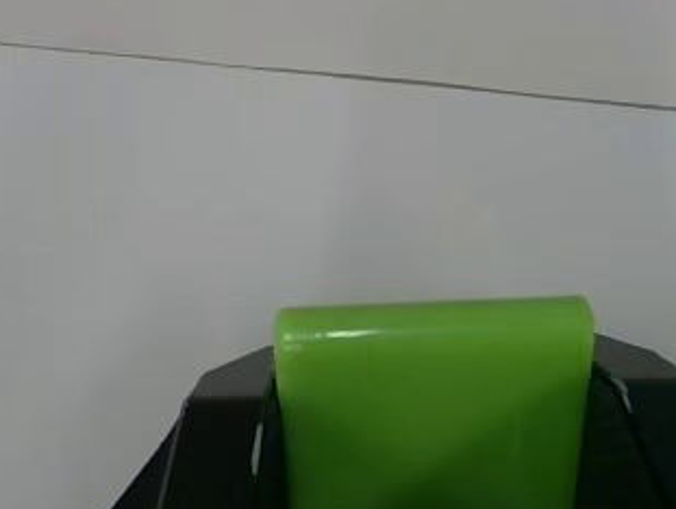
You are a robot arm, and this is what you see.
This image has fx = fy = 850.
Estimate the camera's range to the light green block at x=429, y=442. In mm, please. around 79 mm
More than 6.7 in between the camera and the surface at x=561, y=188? no
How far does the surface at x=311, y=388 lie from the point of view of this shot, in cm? around 7.8 cm
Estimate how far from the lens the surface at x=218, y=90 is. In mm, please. around 142 mm
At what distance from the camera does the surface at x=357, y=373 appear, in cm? around 7.7 cm
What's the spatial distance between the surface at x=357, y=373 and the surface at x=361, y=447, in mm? around 7 mm
